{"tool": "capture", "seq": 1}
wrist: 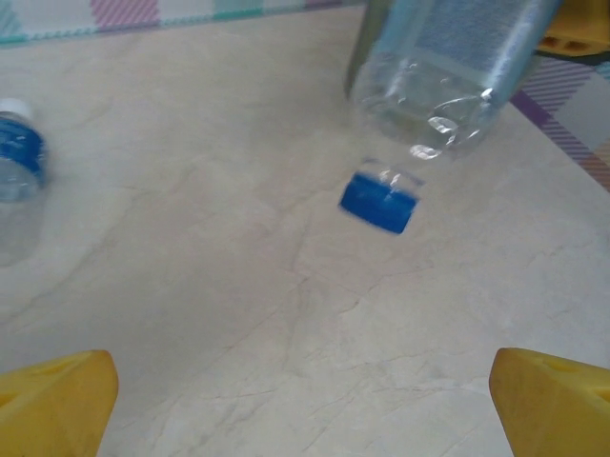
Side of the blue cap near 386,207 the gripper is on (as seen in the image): left
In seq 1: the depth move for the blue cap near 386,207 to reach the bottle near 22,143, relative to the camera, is farther
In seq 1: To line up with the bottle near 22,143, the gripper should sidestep left.
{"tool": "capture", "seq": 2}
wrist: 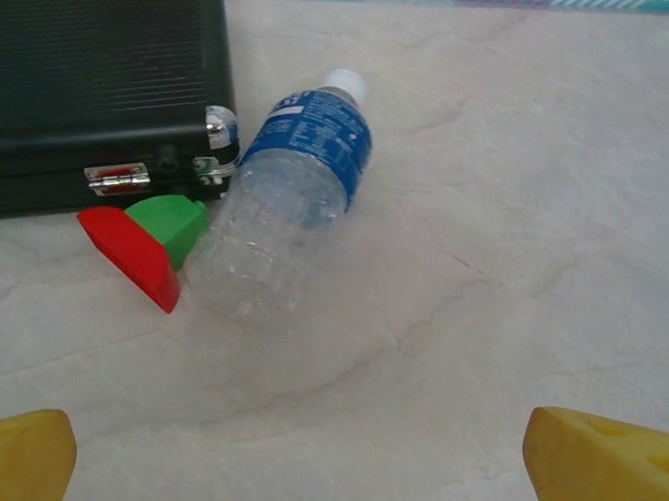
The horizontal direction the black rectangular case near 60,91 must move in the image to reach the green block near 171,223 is right.
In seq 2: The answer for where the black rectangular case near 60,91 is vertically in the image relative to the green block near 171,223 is up.
